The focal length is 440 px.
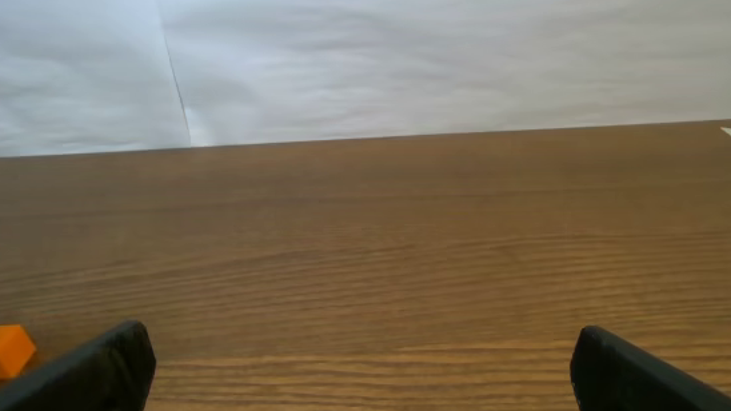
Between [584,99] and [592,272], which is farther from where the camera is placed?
[584,99]

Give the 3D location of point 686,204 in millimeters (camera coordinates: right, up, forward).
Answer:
(342, 1, 467)

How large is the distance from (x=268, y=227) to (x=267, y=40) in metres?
0.263

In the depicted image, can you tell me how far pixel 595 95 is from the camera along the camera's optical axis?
2.068 ft

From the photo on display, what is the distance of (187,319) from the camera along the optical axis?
1.145ft

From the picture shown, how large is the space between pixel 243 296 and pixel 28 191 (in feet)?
1.231

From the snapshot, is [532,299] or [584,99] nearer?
[532,299]

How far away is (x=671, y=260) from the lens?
38.9 cm

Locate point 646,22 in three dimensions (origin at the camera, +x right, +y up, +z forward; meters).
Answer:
(0.368, 0.240, 0.578)

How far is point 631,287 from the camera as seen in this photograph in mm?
363

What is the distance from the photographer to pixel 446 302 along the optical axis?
1.165 ft

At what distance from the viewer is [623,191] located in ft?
1.616

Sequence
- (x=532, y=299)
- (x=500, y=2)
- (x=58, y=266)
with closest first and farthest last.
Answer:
1. (x=532, y=299)
2. (x=58, y=266)
3. (x=500, y=2)

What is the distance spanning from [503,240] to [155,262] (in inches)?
13.20

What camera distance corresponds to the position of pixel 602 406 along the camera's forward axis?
0.088 meters

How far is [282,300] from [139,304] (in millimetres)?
122

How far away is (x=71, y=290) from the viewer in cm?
38.3

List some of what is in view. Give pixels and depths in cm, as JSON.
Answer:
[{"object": "white wall", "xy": [468, 50], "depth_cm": 58.7}]
